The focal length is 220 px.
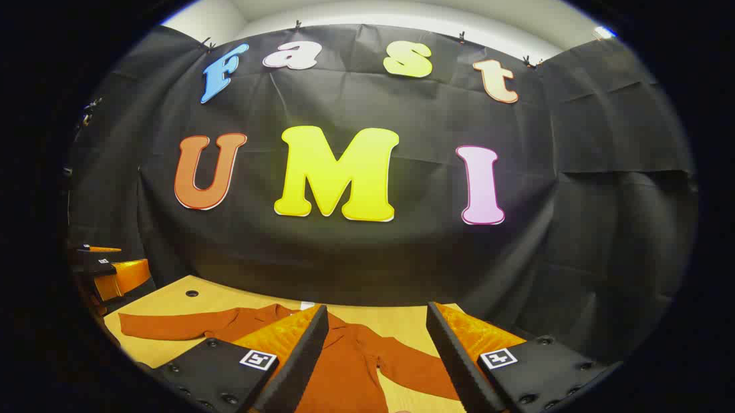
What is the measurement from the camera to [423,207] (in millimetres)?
644

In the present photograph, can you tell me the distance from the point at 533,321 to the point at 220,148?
146.8 cm

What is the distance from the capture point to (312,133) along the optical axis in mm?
638

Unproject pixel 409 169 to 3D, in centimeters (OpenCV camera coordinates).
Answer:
(13.1, -13.0, 64.8)

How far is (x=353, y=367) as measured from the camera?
341 mm

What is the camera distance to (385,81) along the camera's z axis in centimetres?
67.7

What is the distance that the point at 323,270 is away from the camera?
0.640 metres

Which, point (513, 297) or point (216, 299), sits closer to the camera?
point (216, 299)

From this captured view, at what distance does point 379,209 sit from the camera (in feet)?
2.081

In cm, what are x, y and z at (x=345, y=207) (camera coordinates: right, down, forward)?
(-6.4, 0.4, 63.0)

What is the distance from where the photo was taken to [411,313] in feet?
2.085

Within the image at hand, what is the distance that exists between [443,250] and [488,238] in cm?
18.3

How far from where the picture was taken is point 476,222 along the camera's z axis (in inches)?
25.84

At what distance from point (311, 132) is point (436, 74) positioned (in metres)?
0.584

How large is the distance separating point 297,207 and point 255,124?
0.375m

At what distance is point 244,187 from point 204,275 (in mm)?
480

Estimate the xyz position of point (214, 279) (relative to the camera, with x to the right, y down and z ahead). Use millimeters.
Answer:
(-631, 328, 658)

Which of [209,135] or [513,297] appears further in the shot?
[513,297]

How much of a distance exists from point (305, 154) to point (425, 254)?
0.522 m

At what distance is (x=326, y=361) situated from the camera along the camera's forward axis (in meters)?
0.346
